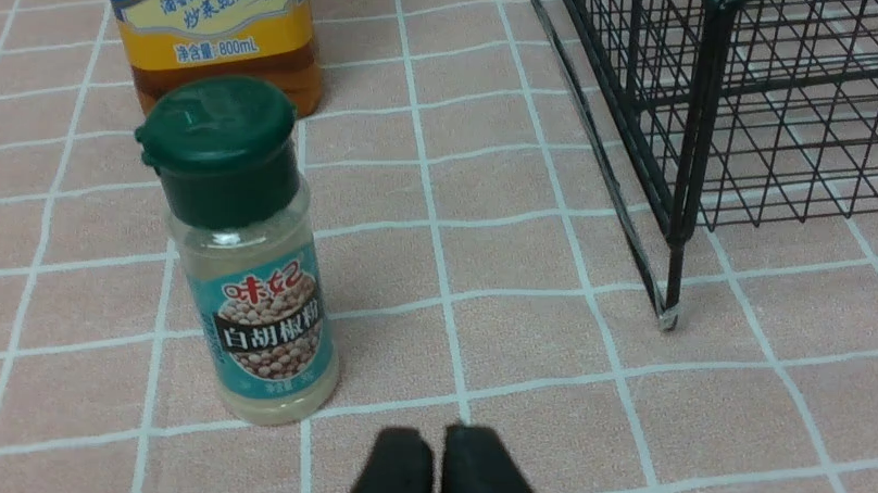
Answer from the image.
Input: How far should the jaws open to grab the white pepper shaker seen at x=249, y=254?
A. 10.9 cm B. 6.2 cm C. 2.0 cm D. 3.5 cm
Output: D
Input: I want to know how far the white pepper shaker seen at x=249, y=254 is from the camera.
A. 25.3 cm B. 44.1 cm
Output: A
